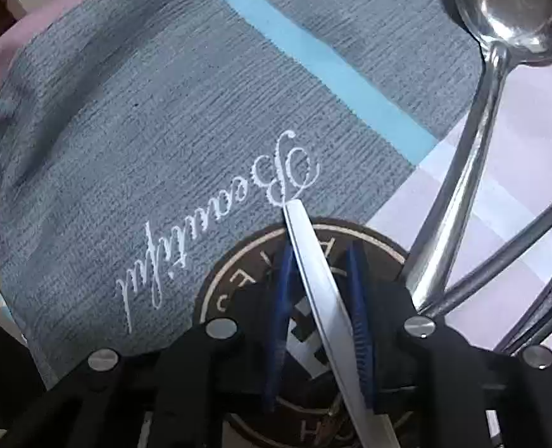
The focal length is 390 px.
Q: At what distance from the camera does the spot at (356,185) appear?
A: It's 13.4 cm away.
Q: What's the range from the camera to the white spoon handle seen at (319,283)?
A: About 11.6 cm.
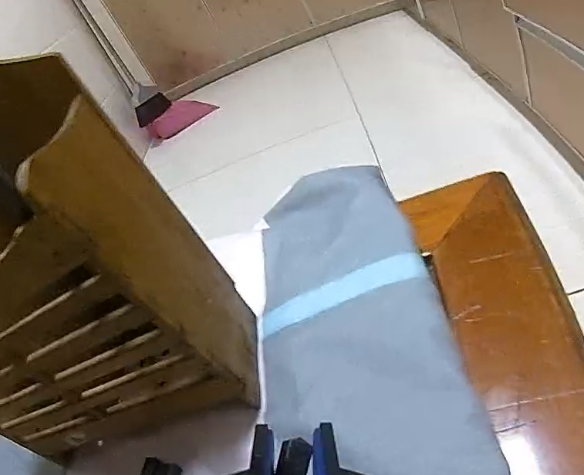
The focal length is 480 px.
Q: At what distance from the camera does the brown wooden table seen at (520,311) appear?
A: It's 18.0 cm away.
Q: What's the range from the camera to the holder seen at (119,249)?
A: About 14.8 cm.
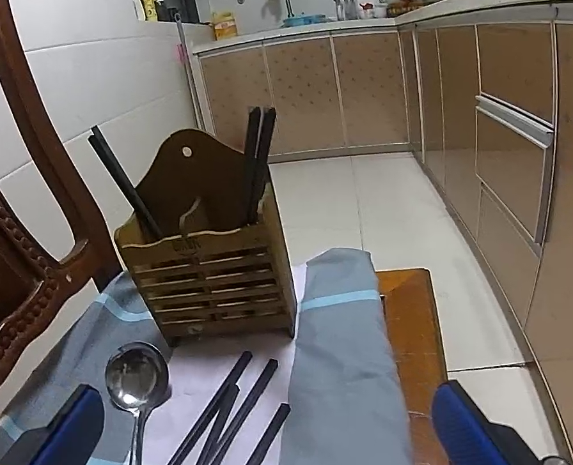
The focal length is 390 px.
Q: At what distance from the camera does the table seen at (417,371) appear?
A: It's 30.7 cm away.
Q: What's the range from the camera to the spot at (284,96)?
A: About 216.4 cm.
